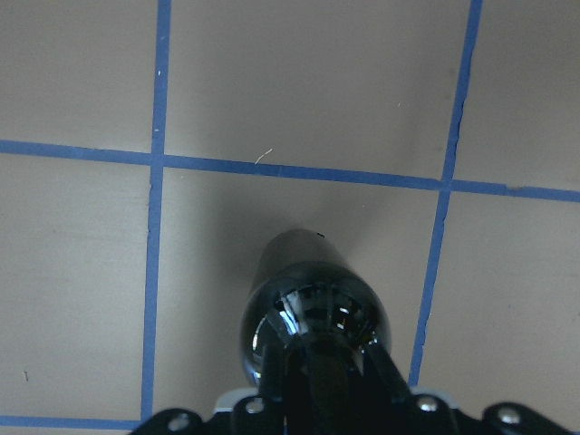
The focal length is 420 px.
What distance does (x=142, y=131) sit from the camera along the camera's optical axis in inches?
13.05

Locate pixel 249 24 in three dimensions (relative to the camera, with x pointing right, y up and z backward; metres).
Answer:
(-0.034, 0.149, -0.323)

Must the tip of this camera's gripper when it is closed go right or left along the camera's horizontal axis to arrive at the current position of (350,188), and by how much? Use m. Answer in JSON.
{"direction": "right", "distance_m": 0.036}

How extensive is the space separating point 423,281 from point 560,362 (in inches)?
6.52

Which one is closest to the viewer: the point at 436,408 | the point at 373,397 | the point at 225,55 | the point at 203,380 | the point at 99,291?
the point at 436,408

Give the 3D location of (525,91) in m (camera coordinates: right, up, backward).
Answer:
(0.193, 0.105, -0.350)

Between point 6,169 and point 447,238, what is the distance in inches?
14.46

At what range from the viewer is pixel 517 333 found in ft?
1.285

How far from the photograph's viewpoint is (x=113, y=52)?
1.046ft

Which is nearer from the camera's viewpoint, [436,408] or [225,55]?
[436,408]

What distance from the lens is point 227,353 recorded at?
0.372 meters

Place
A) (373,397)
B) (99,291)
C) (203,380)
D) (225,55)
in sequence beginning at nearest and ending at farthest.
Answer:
(373,397)
(225,55)
(99,291)
(203,380)

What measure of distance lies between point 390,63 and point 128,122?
213 mm

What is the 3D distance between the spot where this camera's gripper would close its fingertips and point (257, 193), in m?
0.207

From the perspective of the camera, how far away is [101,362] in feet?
1.194

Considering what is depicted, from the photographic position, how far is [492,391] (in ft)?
1.315

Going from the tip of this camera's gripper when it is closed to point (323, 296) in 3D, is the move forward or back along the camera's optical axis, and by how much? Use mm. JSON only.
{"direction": "forward", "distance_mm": 28}

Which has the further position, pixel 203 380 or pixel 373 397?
pixel 203 380

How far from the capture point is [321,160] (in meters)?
0.347

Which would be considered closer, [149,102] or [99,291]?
[149,102]

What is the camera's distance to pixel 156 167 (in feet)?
1.106

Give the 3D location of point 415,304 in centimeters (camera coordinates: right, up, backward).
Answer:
(10.9, -7.9, -37.8)

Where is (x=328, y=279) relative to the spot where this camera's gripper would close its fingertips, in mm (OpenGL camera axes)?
(4, 29, -35)

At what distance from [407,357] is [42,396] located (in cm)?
32.7

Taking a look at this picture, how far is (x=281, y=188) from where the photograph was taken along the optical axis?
349mm

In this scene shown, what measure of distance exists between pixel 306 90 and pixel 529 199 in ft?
0.714

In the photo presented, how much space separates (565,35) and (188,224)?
349mm
